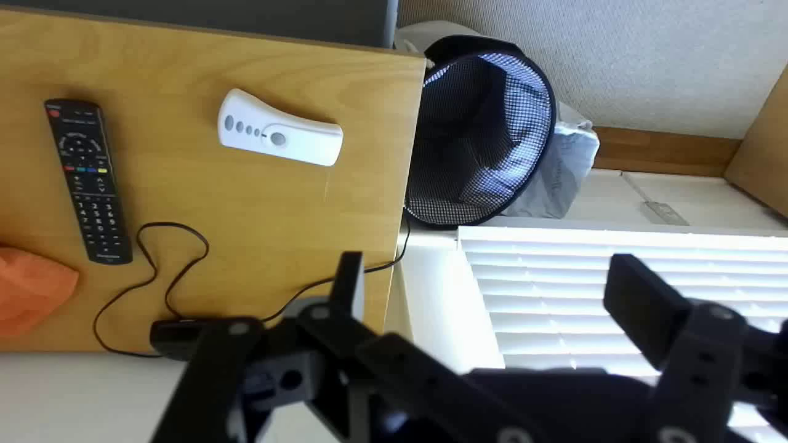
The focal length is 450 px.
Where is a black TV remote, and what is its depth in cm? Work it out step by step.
Pixel: (88, 181)
Endpoints: (67, 187), (114, 174)
Span in pixels = √((114 − 67)² + (187 − 174)²) = 49 px
Actual span ≈ 5.4 cm
Depth = focal length × actual span / span in pixels = 450 × 5.4 / 49 = 49.6 cm
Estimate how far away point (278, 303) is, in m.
0.662
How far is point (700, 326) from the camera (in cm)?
10.9
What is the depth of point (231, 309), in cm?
66.0
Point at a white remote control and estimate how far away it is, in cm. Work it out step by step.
Pixel: (280, 128)
Endpoints: (218, 113), (337, 156)
Span in pixels = √((337 − 218)² + (156 − 113)²) = 127 px
Actual span ≈ 13.0 cm
Depth = focal length × actual span / span in pixels = 450 × 13.0 / 127 = 46.1 cm
